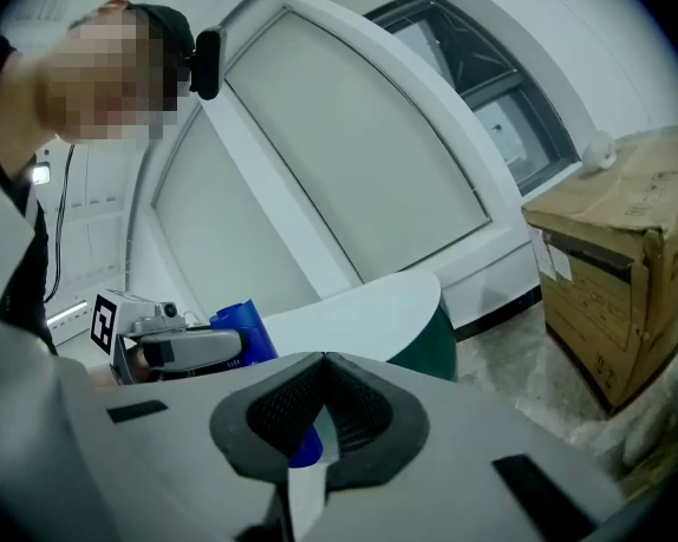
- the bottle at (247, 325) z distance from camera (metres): 0.147
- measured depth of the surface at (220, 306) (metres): 1.579
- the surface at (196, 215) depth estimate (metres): 1.326
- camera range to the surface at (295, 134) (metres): 0.917
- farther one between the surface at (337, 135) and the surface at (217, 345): surface at (337, 135)
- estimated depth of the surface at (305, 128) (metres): 0.890
